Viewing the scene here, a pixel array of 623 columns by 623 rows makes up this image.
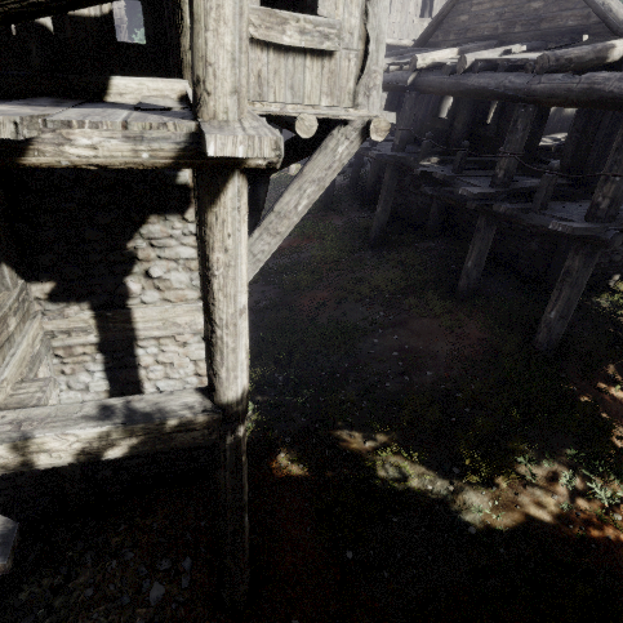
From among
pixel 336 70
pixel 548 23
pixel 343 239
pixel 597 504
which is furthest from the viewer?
pixel 343 239

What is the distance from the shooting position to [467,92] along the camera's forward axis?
33.6 ft

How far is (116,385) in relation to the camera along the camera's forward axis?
20.3 feet

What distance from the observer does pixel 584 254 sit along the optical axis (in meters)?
7.81

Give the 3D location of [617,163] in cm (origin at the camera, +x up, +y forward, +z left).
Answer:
(249, 725, -504)

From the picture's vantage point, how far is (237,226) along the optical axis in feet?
11.0

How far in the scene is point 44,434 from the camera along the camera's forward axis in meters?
3.64

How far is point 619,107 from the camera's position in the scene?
722cm

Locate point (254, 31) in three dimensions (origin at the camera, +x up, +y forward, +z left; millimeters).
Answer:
(3261, 4571, 670)

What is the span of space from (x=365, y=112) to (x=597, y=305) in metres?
8.50

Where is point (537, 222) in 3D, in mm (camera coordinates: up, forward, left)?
(1777, 8492, -4391)

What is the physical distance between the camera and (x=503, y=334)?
9.01 m

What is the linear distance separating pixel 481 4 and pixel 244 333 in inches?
558

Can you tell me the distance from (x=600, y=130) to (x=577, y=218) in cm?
313

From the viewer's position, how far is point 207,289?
3625mm

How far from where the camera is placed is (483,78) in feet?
32.1

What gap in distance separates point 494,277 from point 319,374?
5.82m

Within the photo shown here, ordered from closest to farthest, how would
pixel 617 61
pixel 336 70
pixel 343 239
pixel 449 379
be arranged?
pixel 336 70
pixel 449 379
pixel 617 61
pixel 343 239

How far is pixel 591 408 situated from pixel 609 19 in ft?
27.7

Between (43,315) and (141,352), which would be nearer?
(43,315)

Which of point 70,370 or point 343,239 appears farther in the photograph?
point 343,239

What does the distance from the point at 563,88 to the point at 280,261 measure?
8.83 m

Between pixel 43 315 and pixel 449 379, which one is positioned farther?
pixel 449 379
